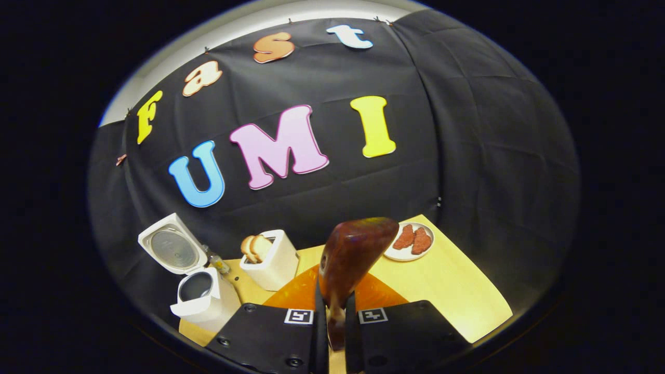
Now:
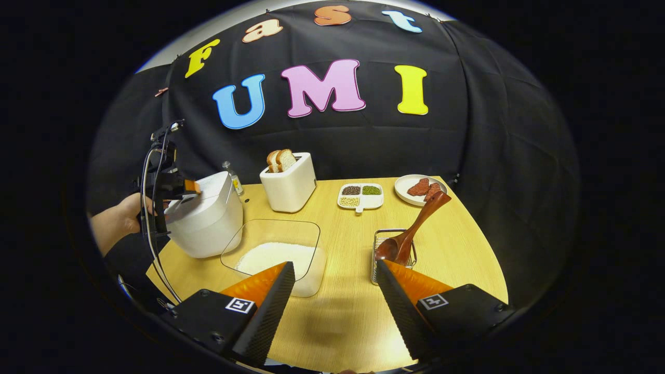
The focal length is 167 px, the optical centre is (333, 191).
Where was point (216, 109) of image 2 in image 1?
[177, 186]
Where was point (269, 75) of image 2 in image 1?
[219, 140]
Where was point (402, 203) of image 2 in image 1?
[390, 262]
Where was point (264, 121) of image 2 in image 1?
[228, 196]
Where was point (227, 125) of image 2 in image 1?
[193, 203]
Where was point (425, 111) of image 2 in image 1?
[392, 148]
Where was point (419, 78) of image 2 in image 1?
[379, 110]
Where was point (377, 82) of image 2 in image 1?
[335, 127]
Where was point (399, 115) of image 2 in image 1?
[366, 160]
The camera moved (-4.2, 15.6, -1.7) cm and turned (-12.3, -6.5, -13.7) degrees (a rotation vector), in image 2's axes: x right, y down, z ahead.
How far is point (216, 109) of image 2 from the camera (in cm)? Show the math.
Match in image 1: (177, 186)
Lens distortion: too large to triangulate
Depth ≈ 62.2 cm
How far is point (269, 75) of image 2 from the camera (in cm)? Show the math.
Match in image 1: (219, 140)
Lens distortion: too large to triangulate
Depth ≈ 54.7 cm
